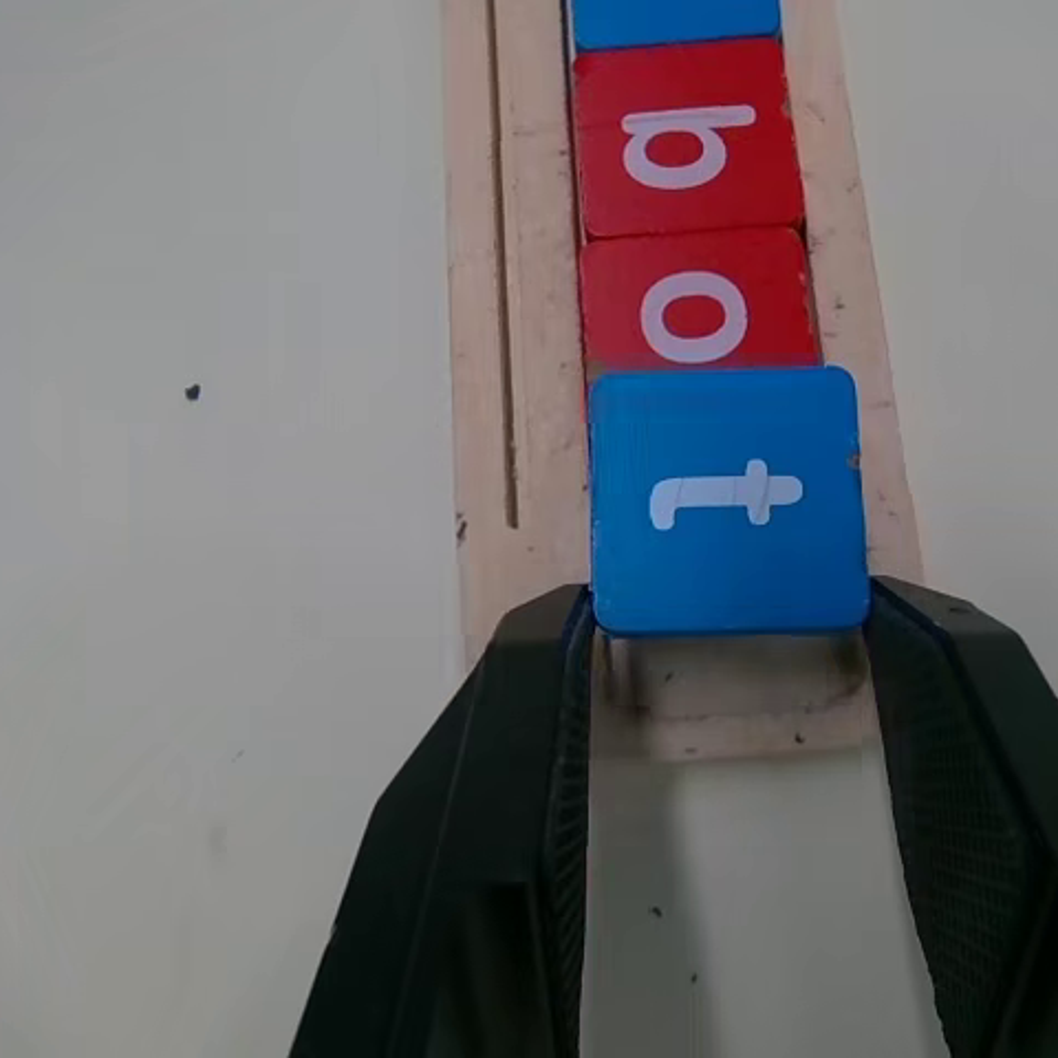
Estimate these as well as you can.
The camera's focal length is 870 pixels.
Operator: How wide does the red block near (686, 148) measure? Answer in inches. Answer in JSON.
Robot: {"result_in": 1.2}
